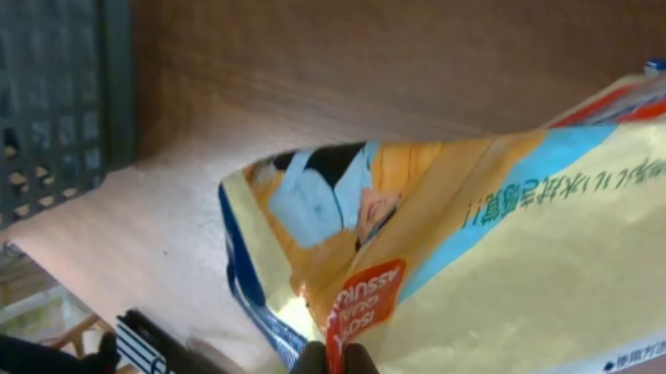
- Tell me whether pixel <372, 55> is closer to the camera than pixel <579, 39>.
- Nope
- Need depth of pixel <400, 18> from the camera. I need it in m. Answer in a sentence.
- It's about 0.290 m away.
- Camera distance of pixel <90, 361>? I need it in m. Tell me briefly.
- Maybe 1.816 m.
